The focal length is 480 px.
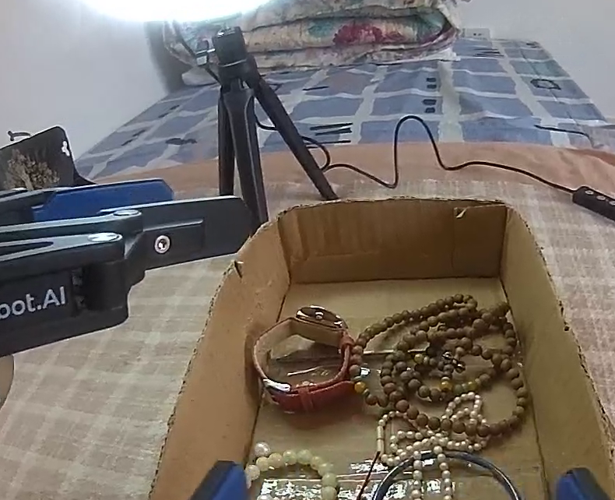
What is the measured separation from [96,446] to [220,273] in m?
0.182

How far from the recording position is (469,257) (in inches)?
12.70

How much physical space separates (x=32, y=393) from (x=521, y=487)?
35.0 centimetres

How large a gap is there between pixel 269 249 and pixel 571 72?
1536 mm

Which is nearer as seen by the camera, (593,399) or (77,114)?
(593,399)

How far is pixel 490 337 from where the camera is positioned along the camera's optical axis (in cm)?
27.4

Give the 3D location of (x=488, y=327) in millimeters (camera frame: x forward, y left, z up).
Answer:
(274, -110, -46)

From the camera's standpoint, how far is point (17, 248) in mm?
86

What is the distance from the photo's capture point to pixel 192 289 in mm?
390

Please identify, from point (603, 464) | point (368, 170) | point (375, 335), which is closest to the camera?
point (603, 464)

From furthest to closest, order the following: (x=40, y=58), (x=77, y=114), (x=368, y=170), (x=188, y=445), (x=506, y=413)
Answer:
(x=77, y=114), (x=40, y=58), (x=368, y=170), (x=506, y=413), (x=188, y=445)

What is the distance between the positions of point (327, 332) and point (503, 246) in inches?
5.37

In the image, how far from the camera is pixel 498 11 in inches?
53.75

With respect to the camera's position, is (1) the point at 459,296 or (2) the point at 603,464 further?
(1) the point at 459,296

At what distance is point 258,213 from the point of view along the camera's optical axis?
39.0 cm

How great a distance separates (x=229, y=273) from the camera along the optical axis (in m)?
0.282

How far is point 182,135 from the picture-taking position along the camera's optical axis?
32.83 inches

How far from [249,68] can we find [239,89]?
0.77 inches

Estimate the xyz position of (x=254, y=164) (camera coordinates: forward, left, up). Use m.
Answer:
(0.385, 0.044, 0.069)

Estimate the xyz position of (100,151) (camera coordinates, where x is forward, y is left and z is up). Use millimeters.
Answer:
(917, 430, 215)

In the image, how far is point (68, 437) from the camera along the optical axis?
0.279 meters

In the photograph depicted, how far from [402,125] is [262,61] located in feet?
2.018

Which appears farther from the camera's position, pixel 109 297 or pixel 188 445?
pixel 188 445
